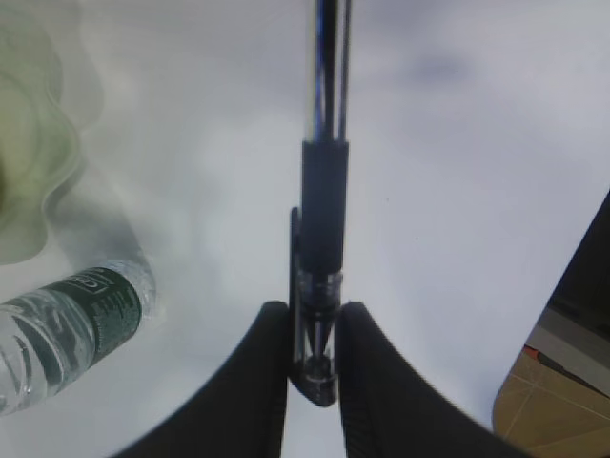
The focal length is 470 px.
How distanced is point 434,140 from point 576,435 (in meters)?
1.022

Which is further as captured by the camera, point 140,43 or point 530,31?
point 140,43

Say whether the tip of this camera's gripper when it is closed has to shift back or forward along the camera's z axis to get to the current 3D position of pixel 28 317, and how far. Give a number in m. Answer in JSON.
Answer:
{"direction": "forward", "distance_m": 0.137}

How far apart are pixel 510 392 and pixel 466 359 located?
820 millimetres

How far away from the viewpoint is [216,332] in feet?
1.183

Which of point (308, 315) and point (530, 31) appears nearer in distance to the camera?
point (308, 315)

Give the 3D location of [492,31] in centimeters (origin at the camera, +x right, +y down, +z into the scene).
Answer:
(11.8, -11.4, 29.8)

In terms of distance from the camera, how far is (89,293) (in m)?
0.299

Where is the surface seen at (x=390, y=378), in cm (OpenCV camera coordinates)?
(1.5, 2.9, 8.2)

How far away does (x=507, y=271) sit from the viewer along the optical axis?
0.320m

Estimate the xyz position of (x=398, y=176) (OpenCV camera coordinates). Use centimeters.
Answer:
(6.4, -2.5, 32.1)

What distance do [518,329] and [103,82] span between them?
34.3cm

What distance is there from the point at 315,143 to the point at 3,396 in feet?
0.738

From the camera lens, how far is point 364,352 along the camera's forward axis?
0.300 feet

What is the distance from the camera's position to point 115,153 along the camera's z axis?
0.351 meters

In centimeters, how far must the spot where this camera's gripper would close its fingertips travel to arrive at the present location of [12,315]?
21.0

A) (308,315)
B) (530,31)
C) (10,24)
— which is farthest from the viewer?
(10,24)

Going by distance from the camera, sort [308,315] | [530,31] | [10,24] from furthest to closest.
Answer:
[10,24] → [530,31] → [308,315]

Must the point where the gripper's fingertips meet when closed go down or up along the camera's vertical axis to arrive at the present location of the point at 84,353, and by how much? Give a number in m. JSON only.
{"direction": "down", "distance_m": 0.050}

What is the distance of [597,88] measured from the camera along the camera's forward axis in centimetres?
29.4

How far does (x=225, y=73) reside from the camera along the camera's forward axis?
329 millimetres

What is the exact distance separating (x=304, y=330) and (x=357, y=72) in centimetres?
24.3

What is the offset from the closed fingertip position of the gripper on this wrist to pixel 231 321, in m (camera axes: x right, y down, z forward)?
(-0.059, 0.050, 0.237)

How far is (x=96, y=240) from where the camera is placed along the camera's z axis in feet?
1.196

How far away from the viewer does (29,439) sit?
404mm

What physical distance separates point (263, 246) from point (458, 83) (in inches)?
6.84

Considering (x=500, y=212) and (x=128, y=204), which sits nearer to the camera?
(x=500, y=212)
